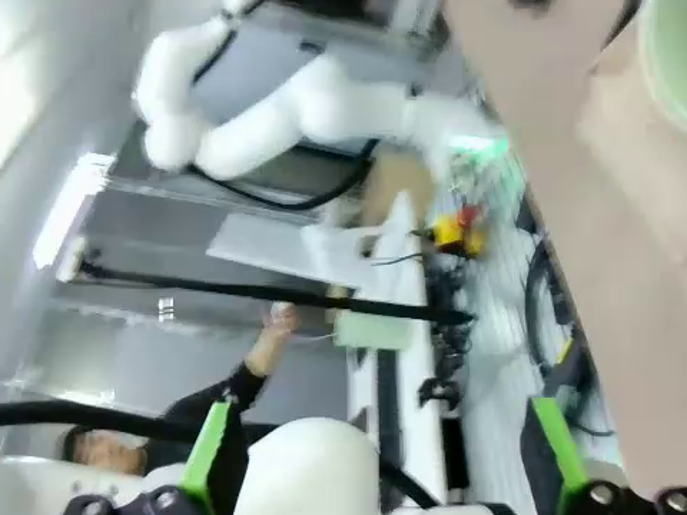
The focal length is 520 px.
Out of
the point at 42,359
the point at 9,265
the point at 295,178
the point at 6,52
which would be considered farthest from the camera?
the point at 295,178

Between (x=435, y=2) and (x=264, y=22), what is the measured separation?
1492 mm

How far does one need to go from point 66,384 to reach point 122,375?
0.355m

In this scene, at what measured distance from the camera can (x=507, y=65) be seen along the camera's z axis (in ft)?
2.196

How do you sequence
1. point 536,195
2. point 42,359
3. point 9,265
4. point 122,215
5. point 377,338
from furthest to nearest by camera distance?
point 122,215
point 42,359
point 9,265
point 377,338
point 536,195

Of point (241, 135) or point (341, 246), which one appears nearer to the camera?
point (241, 135)

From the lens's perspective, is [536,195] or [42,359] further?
[42,359]

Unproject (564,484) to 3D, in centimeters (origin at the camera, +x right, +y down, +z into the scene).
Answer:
(4.5, 4.7, 9.4)

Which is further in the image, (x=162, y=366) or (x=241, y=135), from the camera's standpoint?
(x=162, y=366)

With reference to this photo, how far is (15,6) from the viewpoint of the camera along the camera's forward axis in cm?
197.1

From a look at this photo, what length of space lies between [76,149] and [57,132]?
1.020 ft

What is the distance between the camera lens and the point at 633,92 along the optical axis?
36.9 centimetres

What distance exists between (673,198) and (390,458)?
3.022ft

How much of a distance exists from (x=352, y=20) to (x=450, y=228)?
3.593 metres

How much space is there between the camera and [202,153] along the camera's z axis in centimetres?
106.8

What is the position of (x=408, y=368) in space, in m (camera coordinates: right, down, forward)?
(0.141, 0.243, 1.111)

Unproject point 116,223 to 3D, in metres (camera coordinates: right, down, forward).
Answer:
(-1.674, -0.254, 3.582)

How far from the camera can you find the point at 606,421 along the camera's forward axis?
1.777 ft

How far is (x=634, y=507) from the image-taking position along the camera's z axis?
0.280ft

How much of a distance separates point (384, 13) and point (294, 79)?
3728 mm

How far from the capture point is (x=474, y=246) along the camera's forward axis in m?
1.005

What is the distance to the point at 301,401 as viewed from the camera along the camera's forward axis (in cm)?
311.8

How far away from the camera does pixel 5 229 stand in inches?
91.54
